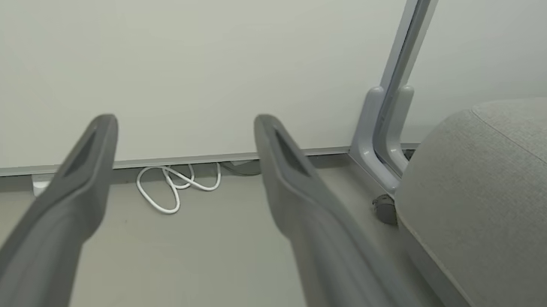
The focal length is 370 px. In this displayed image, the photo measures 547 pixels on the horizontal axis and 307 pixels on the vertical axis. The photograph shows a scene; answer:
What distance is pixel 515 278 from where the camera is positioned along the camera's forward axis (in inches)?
20.57

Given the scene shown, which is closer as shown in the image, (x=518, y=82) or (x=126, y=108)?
(x=126, y=108)

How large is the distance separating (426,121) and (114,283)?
0.809 meters

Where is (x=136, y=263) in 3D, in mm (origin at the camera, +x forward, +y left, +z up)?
(659, 246, -201)

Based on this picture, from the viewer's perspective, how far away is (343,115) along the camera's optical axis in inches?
35.05

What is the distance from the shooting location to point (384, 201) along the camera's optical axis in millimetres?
881

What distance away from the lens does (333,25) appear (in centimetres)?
73.8

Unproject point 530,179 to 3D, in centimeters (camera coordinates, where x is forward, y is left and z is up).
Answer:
(51.3, -30.9, -2.8)

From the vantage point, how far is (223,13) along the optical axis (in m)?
0.639

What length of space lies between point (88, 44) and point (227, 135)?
352 millimetres

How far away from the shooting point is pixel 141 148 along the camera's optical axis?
752 millimetres

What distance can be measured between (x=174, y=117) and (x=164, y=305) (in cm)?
34.5

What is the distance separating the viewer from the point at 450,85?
0.949 m

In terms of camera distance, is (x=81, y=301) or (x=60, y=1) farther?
(x=81, y=301)

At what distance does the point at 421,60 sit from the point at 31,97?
32.56 inches

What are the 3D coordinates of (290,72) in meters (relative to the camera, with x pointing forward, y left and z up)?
(0.768, -0.036, 0.169)

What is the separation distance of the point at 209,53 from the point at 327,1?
24.7 cm

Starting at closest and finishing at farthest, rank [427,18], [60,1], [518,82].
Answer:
[60,1], [427,18], [518,82]

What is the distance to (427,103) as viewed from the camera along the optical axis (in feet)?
3.164

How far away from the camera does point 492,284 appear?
55.2cm

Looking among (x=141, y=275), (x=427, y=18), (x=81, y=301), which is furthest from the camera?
(x=427, y=18)

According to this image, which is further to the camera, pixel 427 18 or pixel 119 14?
pixel 427 18

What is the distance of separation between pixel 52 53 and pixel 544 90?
3.897 ft
